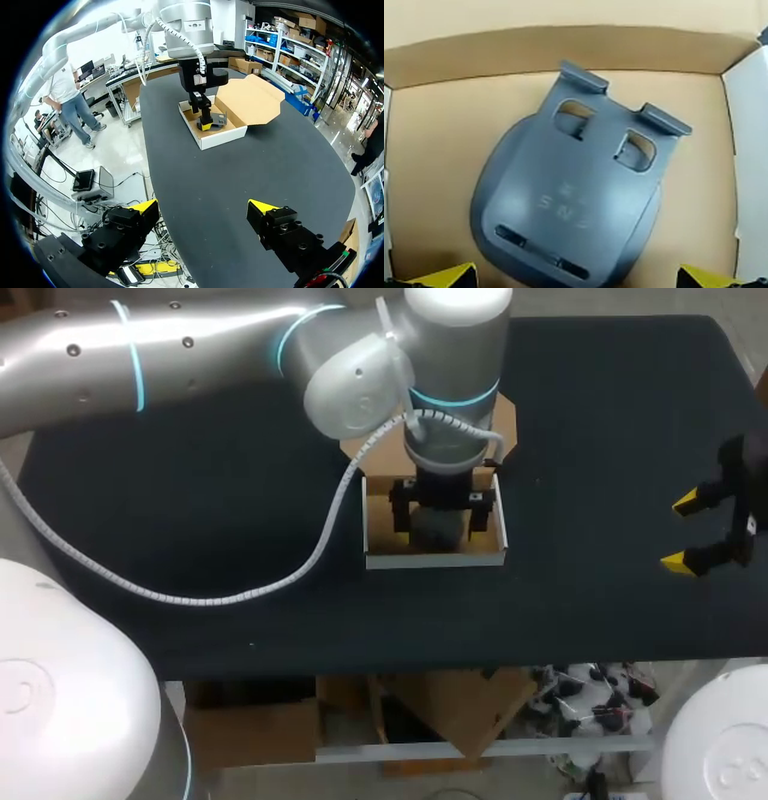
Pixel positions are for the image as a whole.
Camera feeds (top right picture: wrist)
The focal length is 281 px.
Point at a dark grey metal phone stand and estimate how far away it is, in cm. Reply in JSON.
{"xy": [566, 191], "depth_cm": 11.0}
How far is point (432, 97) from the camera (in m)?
0.128
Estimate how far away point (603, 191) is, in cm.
11.0
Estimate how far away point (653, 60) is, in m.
0.122
